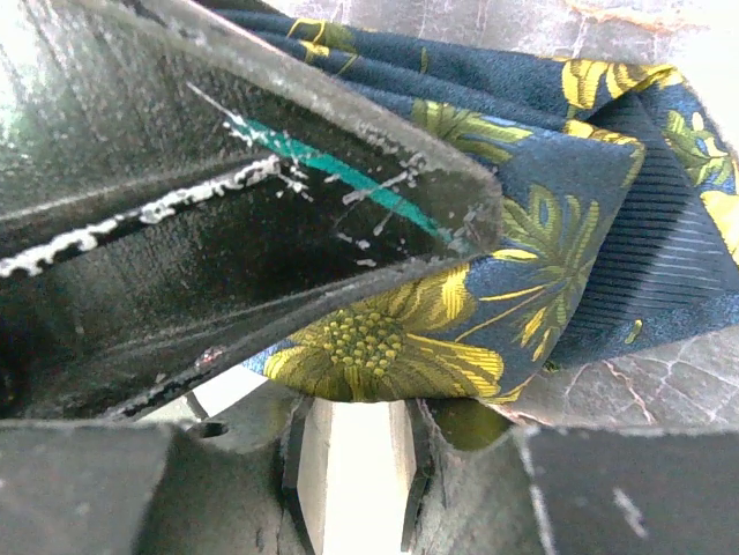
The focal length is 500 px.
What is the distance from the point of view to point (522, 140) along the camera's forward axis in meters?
0.084

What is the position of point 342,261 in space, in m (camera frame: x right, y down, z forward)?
(-0.004, -0.002, 0.070)

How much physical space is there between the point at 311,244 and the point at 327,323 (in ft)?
0.080

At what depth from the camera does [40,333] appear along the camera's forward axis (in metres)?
0.063

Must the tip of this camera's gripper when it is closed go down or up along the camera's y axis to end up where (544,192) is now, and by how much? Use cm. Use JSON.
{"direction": "up", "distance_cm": 3.2}

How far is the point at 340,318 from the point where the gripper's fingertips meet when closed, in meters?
0.063

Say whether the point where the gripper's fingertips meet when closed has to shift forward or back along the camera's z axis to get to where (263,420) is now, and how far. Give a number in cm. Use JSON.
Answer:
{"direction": "back", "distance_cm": 7.0}

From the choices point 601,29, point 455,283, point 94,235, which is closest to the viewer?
point 94,235

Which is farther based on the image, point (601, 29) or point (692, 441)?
point (601, 29)

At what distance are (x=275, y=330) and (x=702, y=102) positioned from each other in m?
0.096

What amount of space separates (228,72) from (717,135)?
0.096 meters

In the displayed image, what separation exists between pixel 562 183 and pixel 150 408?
0.241 ft

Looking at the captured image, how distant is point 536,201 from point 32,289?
75 millimetres

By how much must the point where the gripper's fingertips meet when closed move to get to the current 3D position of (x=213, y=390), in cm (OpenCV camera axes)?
(-6.6, 3.2, 6.9)

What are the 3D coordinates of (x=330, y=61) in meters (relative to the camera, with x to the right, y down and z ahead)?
(-0.007, -0.038, 0.088)

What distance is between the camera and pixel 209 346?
6.9 cm

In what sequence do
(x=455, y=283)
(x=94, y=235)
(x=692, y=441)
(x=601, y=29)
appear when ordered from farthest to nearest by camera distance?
(x=601, y=29)
(x=455, y=283)
(x=94, y=235)
(x=692, y=441)

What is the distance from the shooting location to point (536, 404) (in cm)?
12.9

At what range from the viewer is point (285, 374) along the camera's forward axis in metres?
0.095

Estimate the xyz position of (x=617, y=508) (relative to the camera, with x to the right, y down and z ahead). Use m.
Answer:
(0.015, 0.014, 0.031)

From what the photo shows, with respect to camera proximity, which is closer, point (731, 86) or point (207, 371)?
point (207, 371)

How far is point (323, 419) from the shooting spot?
10.3 centimetres

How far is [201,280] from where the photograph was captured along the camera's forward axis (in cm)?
6.6

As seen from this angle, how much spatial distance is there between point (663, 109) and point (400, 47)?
0.055 meters

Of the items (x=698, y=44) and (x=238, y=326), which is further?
(x=698, y=44)

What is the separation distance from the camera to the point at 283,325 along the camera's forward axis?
2.76 inches

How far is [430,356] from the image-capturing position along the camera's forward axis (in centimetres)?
9.1
